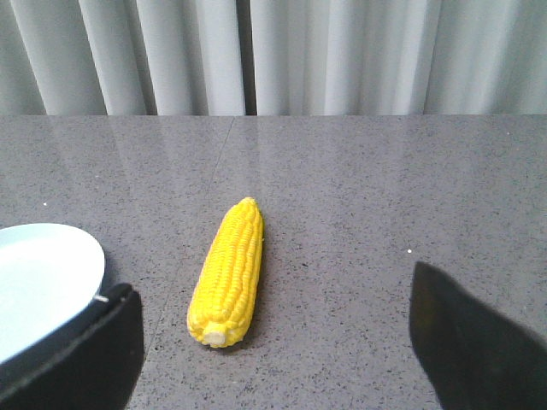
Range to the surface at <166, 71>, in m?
about 0.691 m

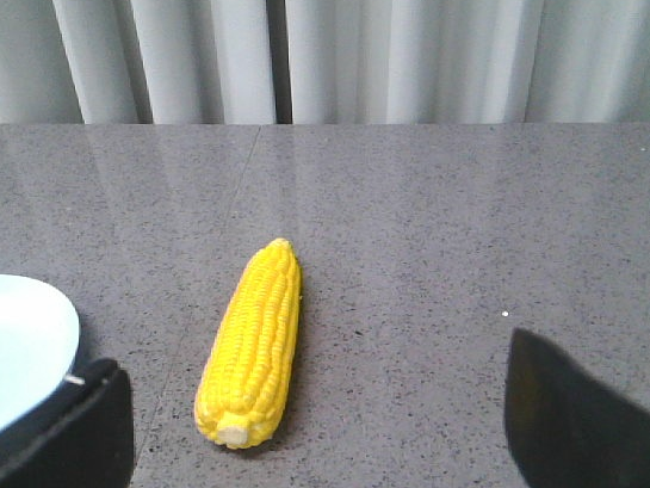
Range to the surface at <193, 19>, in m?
about 0.675 m

